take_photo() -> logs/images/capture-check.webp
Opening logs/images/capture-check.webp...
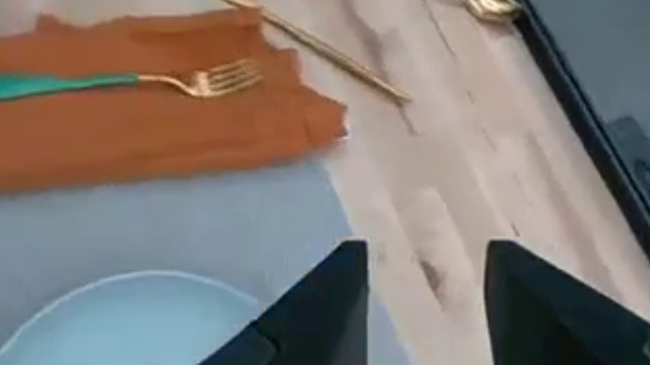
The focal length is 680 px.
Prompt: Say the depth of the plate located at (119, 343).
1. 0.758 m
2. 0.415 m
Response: 2

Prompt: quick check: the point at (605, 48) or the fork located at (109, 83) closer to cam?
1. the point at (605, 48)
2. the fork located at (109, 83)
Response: 2

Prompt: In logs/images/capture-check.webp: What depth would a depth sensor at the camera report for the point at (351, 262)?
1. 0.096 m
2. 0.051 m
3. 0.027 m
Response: 1

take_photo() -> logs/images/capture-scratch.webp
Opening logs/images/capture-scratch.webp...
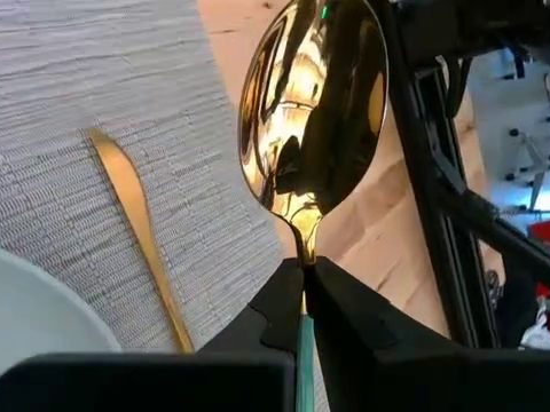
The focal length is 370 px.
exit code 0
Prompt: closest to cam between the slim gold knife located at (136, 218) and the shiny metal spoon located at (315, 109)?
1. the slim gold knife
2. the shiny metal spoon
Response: 2

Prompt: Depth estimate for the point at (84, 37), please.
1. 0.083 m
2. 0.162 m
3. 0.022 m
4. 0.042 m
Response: 2

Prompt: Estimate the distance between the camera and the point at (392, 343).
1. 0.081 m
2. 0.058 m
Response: 2

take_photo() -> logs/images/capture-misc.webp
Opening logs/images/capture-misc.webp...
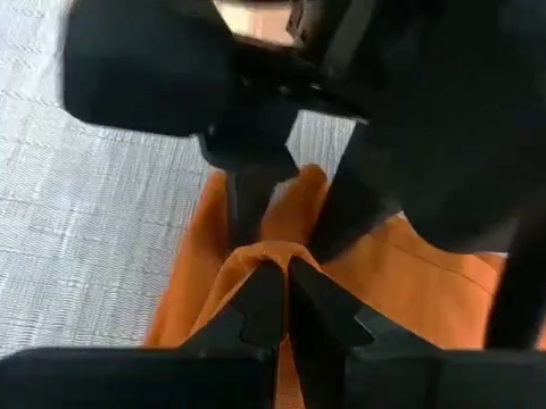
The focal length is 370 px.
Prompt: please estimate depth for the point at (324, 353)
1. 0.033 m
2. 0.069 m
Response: 2

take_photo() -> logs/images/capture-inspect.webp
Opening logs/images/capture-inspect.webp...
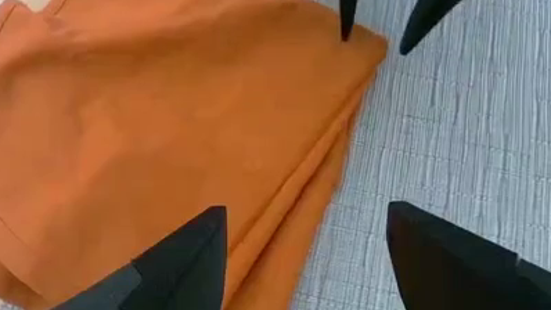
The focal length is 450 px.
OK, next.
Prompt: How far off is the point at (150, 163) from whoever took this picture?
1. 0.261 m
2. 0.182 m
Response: 1

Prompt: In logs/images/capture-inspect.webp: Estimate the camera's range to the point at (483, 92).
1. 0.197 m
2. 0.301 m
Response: 2

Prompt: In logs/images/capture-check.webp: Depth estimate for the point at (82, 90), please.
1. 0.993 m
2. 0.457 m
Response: 2

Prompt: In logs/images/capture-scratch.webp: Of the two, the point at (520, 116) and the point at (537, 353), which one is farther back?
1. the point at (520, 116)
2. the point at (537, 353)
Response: 1

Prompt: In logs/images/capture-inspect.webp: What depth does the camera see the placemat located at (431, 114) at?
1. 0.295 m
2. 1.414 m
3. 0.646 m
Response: 1

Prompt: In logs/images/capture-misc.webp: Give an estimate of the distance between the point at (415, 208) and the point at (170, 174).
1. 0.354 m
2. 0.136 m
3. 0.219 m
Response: 2

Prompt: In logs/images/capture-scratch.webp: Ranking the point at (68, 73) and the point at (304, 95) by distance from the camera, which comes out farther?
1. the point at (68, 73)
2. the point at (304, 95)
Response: 1

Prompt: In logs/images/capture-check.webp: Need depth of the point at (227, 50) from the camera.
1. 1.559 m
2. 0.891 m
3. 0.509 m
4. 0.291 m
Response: 3

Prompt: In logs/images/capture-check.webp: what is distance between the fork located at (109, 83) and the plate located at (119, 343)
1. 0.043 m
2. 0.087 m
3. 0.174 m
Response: 3

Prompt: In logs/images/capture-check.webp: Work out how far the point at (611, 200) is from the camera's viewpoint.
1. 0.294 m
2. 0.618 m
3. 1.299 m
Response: 2

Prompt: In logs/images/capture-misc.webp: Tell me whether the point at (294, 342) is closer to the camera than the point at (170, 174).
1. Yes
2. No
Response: 1

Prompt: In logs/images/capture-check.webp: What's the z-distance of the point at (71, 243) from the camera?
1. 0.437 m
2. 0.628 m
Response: 1

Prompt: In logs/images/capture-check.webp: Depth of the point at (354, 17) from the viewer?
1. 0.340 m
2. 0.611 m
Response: 2

